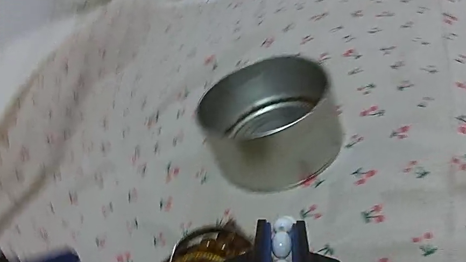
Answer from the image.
Query: Width across the metal tin, please. (Unit: centimetres)
Result: 8.9 centimeters.
